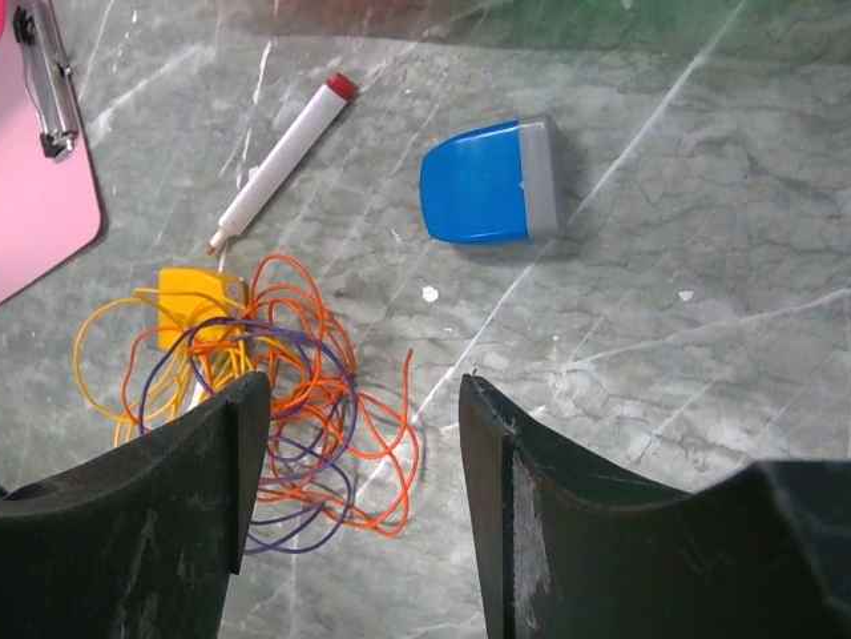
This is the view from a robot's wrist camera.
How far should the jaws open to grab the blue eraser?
about 5.3 cm
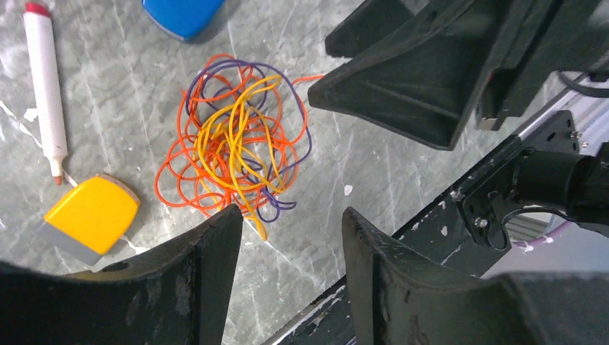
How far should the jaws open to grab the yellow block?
about 4.2 cm
